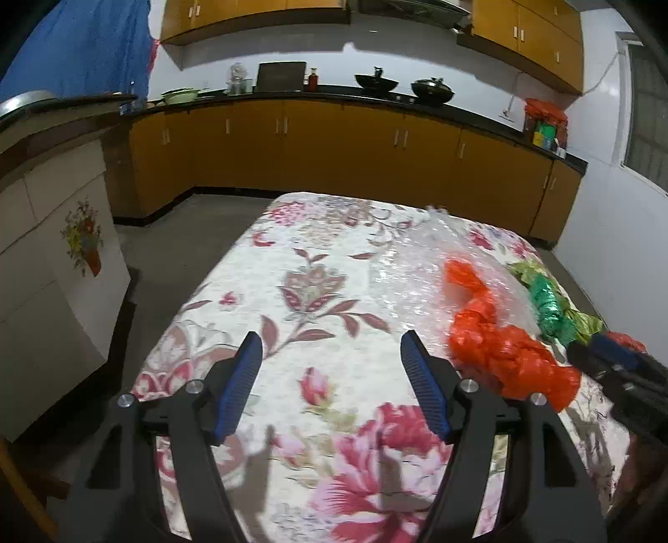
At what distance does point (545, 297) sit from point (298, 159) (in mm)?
1597

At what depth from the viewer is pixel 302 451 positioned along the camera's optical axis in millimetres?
140

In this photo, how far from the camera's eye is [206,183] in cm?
171.5

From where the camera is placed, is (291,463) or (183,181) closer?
(291,463)

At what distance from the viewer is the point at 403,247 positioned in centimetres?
36.2

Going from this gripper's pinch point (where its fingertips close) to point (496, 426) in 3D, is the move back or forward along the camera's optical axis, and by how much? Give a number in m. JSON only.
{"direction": "back", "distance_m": 0.072}

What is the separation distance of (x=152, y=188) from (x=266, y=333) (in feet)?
5.46

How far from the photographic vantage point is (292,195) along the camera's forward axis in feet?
1.60

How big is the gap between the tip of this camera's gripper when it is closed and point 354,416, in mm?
79

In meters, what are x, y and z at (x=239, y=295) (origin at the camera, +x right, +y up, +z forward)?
(-0.097, -0.024, 0.255)

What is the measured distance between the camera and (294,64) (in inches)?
61.04

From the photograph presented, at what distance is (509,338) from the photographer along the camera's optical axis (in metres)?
0.16

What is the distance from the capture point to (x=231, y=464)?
0.12 m

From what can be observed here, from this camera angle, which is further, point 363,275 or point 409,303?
point 363,275

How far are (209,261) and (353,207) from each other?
927 millimetres

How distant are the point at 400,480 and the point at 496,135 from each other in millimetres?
1814

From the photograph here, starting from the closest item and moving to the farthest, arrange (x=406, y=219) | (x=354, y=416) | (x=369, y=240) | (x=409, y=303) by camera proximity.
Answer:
(x=354, y=416) < (x=409, y=303) < (x=369, y=240) < (x=406, y=219)

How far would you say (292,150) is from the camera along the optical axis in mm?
1520

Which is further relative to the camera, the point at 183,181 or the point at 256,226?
the point at 183,181

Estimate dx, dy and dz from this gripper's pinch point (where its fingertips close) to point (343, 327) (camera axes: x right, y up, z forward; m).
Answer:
(0.010, -0.016, 0.105)

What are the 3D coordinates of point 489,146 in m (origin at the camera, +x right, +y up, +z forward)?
(1.014, 0.816, 1.289)

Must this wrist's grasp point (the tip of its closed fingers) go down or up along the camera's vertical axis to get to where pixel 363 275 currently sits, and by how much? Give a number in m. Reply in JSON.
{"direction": "up", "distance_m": 0.032}

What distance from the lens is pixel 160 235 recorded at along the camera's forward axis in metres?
1.28

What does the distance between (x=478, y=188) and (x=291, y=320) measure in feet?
5.64

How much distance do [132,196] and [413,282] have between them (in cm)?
172.7

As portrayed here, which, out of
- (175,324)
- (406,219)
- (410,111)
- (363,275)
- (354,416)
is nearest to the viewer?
(354,416)

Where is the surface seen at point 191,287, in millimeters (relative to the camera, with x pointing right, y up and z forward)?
(-607, -61, 986)
